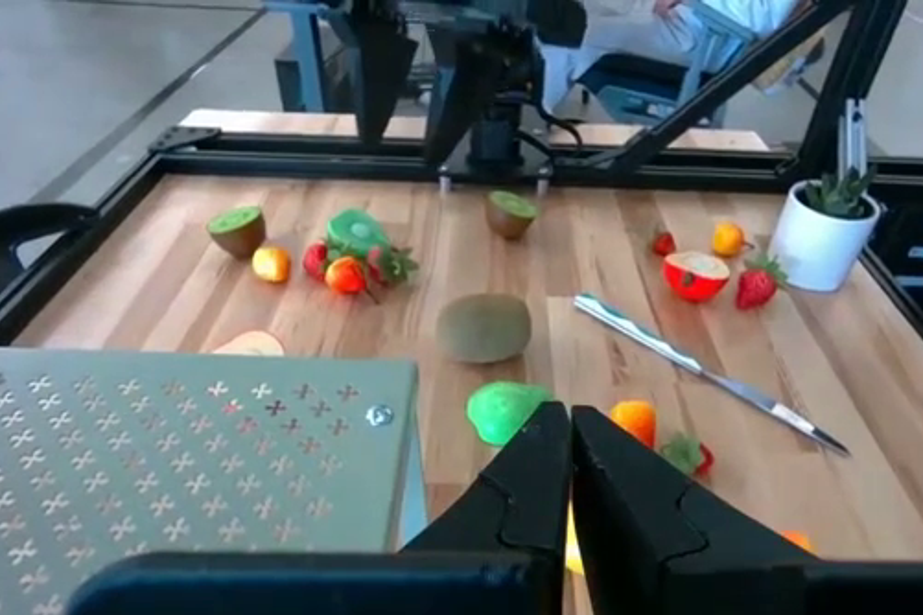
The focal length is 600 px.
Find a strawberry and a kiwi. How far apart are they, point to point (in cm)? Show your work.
Strawberry: pixel (763, 277), depth ≈ 50.9 cm
Kiwi: pixel (236, 229), depth ≈ 51.8 cm
Difference across the image ≈ 45.8 cm
Depth difference = 51.8 - 50.9 = 0.9 cm
Straight-line distance = sqrt(difference across the image^2 + depth difference^2) = sqrt(45.8^2 + 0.9^2) = 45.8 cm
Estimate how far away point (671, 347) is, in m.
0.46
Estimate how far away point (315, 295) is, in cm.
50.4
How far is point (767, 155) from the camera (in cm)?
70.9
